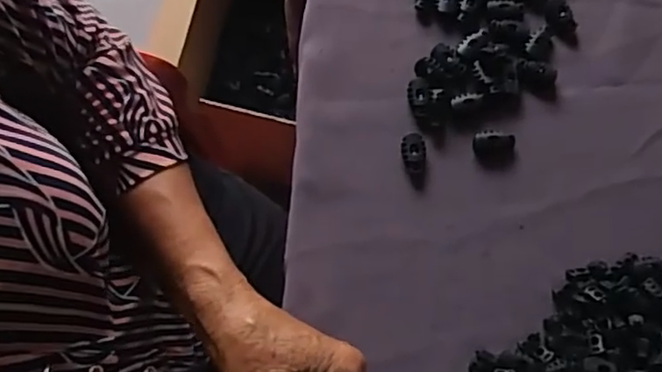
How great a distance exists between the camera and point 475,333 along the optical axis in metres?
0.409

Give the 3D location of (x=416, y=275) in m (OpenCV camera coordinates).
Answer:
(0.058, 0.061, 0.417)

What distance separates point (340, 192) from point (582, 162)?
0.174m

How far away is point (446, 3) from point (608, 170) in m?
0.168

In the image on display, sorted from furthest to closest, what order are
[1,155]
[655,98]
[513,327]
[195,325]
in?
[655,98] > [513,327] > [195,325] > [1,155]

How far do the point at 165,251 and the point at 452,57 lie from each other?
0.247m

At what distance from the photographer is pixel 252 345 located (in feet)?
1.014

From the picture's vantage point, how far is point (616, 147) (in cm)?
44.0

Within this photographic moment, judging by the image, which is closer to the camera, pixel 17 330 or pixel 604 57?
pixel 17 330

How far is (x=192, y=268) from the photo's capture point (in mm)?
327

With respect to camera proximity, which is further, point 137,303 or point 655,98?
point 655,98

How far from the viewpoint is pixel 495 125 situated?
437mm

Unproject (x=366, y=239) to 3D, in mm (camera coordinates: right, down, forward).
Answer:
(24, 36, 420)

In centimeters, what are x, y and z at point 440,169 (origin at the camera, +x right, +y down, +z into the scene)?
(7.7, -1.1, 43.4)

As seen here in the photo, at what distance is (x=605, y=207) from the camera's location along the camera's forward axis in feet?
1.415

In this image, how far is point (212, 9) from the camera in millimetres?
990

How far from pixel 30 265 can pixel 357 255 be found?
217 mm

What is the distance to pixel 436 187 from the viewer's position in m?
0.431

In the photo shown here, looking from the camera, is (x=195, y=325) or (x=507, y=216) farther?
(x=507, y=216)

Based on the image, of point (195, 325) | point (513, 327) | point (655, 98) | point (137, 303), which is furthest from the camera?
point (655, 98)

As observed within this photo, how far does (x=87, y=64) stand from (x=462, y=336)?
289 millimetres

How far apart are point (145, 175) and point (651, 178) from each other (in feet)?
1.132

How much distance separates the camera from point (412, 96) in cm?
44.1
